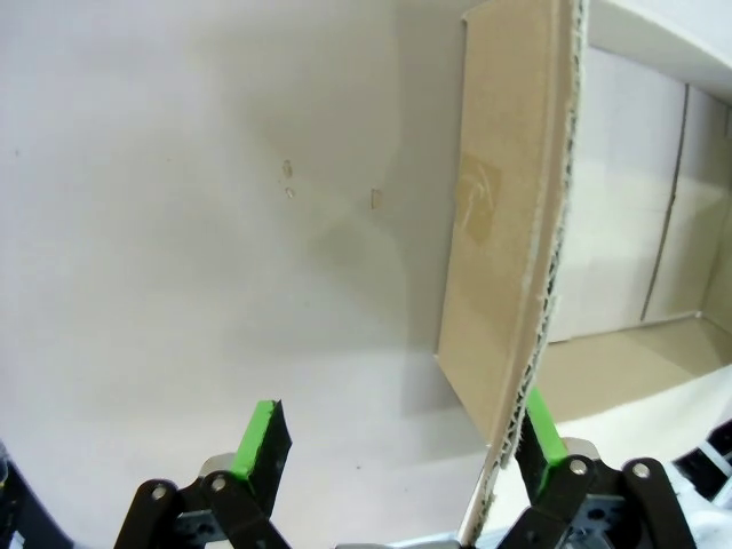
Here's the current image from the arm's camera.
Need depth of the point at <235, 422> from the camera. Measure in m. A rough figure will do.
0.31
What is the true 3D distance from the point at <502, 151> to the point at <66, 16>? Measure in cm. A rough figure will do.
27
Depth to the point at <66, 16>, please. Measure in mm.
157
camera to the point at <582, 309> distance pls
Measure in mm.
332
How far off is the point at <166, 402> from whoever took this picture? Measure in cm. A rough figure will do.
29
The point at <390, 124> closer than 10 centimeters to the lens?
No
